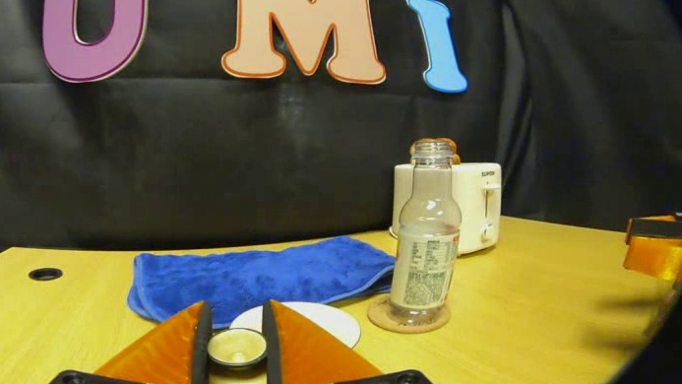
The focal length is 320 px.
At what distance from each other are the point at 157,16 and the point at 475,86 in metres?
0.778

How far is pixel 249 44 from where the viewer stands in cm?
46.9

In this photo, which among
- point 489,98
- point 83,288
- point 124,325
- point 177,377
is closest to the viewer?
point 177,377

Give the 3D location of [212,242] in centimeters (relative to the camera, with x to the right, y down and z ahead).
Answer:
(-22.5, 10.7, 52.3)

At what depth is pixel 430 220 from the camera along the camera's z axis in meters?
0.272

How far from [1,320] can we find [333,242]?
1.490 ft

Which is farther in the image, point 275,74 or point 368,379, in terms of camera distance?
point 275,74

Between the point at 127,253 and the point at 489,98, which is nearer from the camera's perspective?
the point at 127,253

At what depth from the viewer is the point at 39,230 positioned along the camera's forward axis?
35.3cm

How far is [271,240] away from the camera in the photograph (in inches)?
22.61

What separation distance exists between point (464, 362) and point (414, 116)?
572mm

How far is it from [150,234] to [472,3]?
1.142m

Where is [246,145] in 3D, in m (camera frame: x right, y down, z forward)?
(-0.159, -0.091, 0.512)

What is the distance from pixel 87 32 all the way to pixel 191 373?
578mm

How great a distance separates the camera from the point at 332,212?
2.036 feet

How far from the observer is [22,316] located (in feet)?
0.555

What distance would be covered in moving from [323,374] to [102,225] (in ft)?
1.678

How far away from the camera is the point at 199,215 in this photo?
0.498m

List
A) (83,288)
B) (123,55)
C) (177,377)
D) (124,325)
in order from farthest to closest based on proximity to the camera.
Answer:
(123,55) > (83,288) > (124,325) > (177,377)

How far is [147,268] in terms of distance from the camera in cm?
31.7

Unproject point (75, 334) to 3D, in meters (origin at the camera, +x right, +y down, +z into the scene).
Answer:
(-0.224, 0.162, 0.184)

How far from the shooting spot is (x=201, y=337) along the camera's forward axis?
0.107 m

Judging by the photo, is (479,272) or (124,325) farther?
(479,272)
